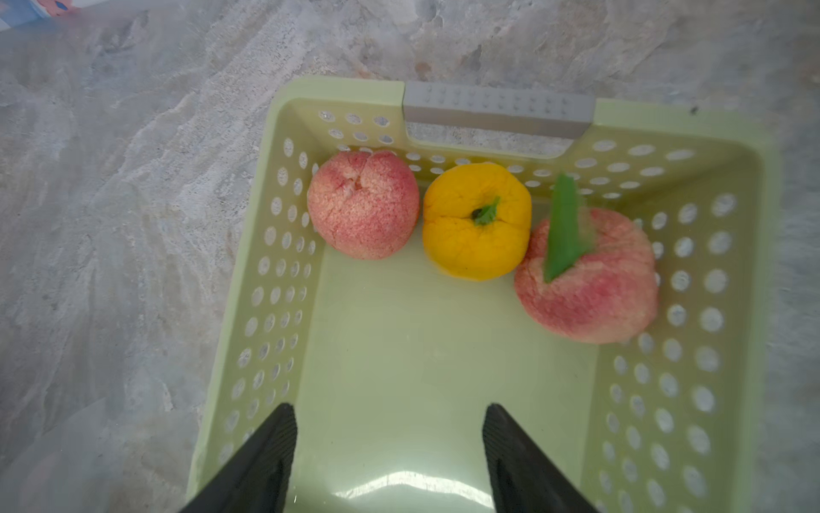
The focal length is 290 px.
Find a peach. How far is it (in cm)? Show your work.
Pixel: (363, 193)
Endpoints: (307, 205), (419, 205)
Size in the image = 419 - 307 = 112 px
Physical size ≈ 6.4 cm
Depth = focal length · physical size / size in the image = 290 · 6.4 / 112 = 16.6 cm
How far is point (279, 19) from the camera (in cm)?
24.4
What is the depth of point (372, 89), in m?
0.139
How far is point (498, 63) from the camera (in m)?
0.212
